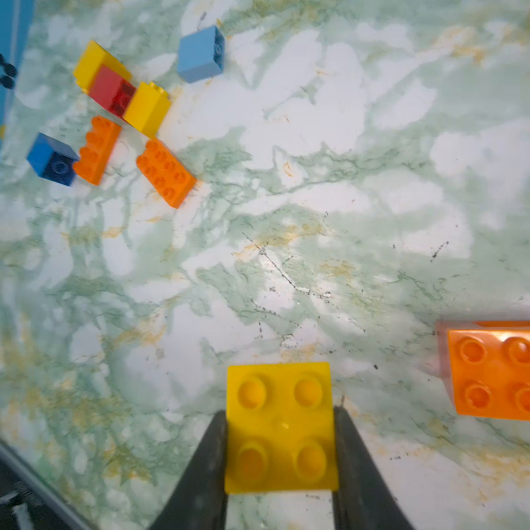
[request] versus the yellow brick at (282, 448), is the small blue four-stud plastic brick at (202, 47) farther or closer in camera depth?
[reply] farther
[request] Judging by the image, which way, down or up, should the small blue four-stud plastic brick at (202, 47) go to reach the yellow brick at (282, 448)?
[reply] down
[request] Seen in the photo, is the yellow brick at (282, 448) positioned left or right of the small blue four-stud plastic brick at (202, 47)?
[reply] right
[request] Considering only width, is the small blue four-stud plastic brick at (202, 47) too wide to pass between fingers opened to 9.1 centimetres?
[reply] no
